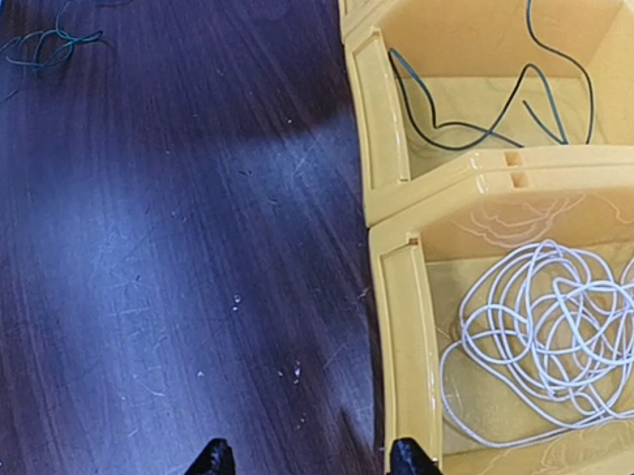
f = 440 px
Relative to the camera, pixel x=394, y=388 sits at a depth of 6.8in.
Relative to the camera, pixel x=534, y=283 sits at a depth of 8.3in.
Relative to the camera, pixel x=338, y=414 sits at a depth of 8.0in.
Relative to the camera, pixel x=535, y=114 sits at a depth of 9.9in.
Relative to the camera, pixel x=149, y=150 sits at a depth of 10.4in.
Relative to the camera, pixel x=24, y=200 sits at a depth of 10.2in.
